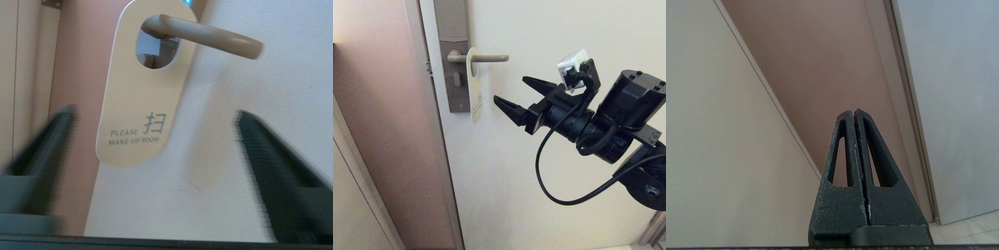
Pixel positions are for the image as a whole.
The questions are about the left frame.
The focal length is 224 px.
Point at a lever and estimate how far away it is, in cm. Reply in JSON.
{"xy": [207, 36], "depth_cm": 18.1}
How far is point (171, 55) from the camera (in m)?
0.245
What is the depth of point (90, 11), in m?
0.483
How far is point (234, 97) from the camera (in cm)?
23.3
